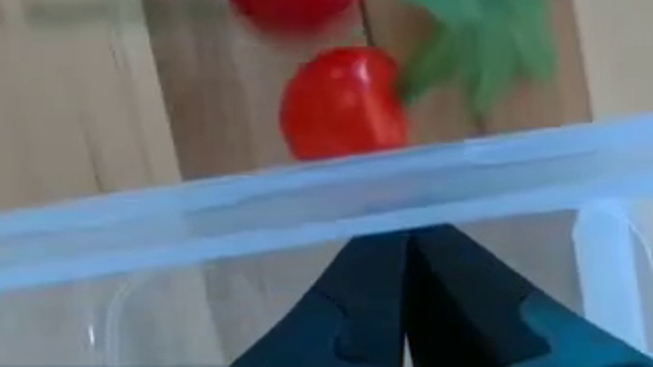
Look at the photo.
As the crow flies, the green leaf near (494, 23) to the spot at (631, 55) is 0.029 m.
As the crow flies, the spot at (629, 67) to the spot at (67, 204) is 0.122 m.
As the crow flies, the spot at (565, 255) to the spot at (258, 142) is 0.069 m.
